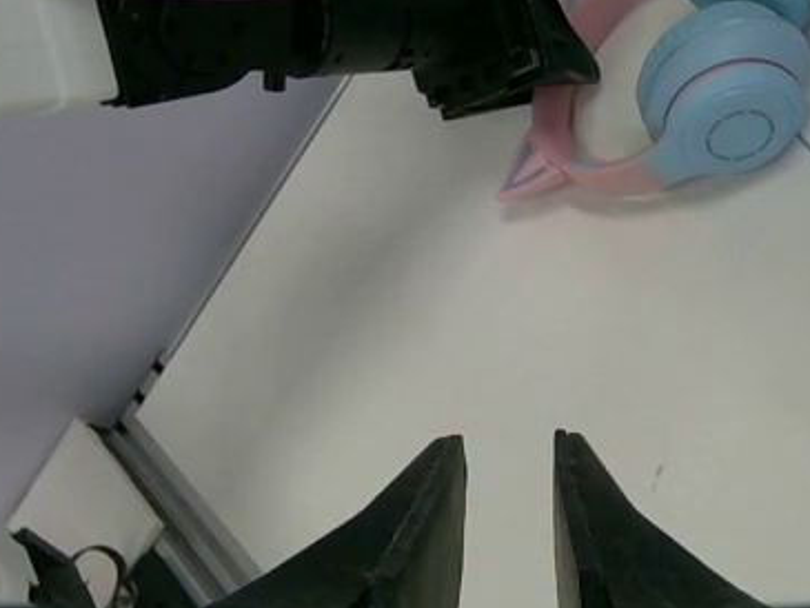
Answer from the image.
The headphones @ (724, 78) lies ahead of the gripper tips, along the gripper axis, by 10.7 inches.
The lateral move that lines the hand up with the headphones @ (724, 78) is 3.6 inches right.
